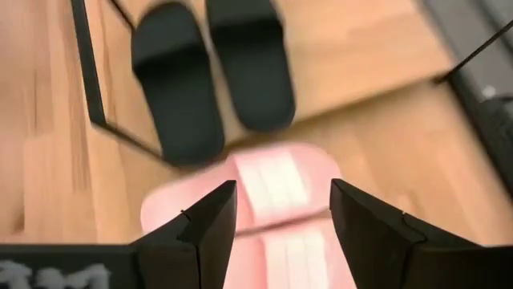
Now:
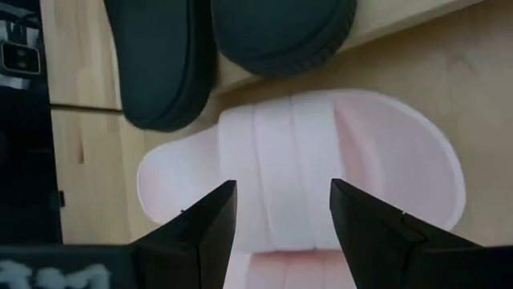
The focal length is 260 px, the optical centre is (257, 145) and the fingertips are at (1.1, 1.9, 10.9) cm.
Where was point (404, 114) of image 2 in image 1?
[322, 160]
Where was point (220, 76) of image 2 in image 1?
[225, 136]
